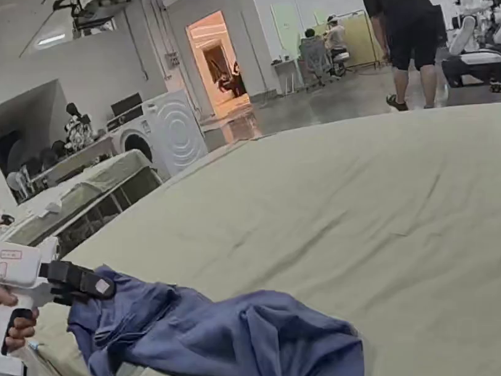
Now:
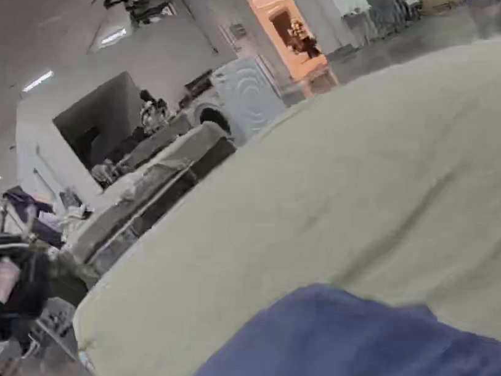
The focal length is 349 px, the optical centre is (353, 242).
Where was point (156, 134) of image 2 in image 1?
[82, 152]
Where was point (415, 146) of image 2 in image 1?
[316, 198]
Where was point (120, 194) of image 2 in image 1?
[46, 206]
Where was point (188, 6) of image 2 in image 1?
[130, 25]
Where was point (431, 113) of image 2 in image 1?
[331, 174]
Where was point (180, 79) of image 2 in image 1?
[107, 99]
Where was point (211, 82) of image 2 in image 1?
[141, 110]
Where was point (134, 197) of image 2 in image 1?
[60, 211]
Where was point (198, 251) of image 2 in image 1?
[141, 261]
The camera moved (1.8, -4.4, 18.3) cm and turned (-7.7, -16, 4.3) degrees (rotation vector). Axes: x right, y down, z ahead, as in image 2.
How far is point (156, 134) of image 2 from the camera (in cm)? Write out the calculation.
Match in image 1: (82, 152)
Lens distortion: too large to triangulate
Depth by eye ≈ 280.0 cm
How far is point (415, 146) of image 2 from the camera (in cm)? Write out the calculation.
Match in image 1: (316, 198)
Lens distortion: small
Without the rotation = (316, 198) rotated by (7.7, 16, -4.3) degrees = (409, 148)
Disparity in x = 409 - 415 = -6 px, too small to triangulate
Depth by eye ≈ 47.3 cm
